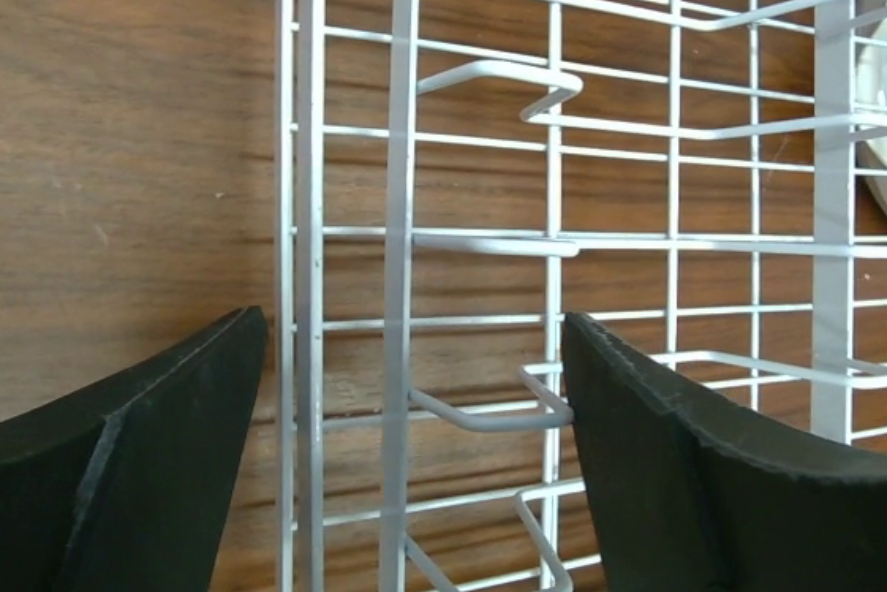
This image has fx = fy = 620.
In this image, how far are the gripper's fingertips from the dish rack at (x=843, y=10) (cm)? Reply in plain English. It's 18.7 cm.
